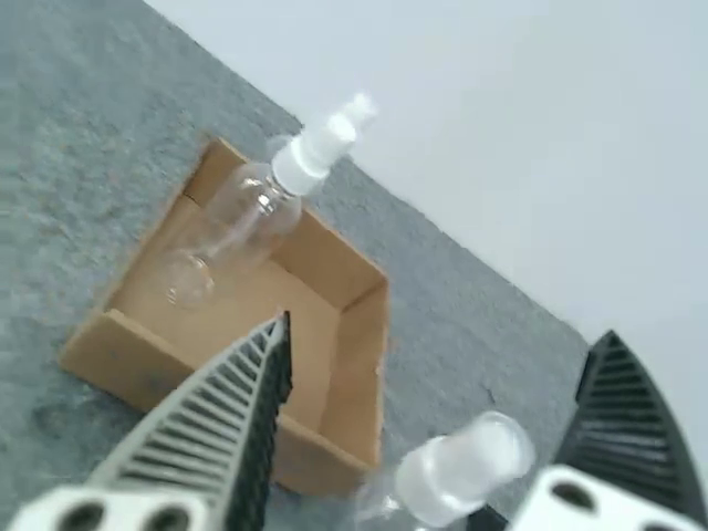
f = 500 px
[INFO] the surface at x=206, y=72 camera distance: 43.6cm
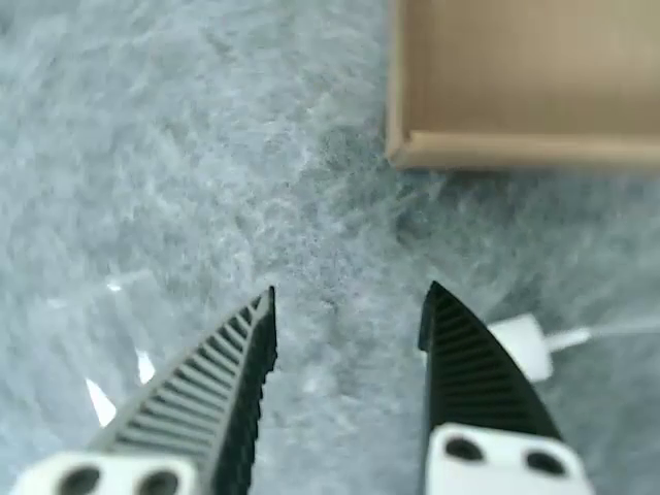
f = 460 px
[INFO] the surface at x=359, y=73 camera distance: 17.4cm
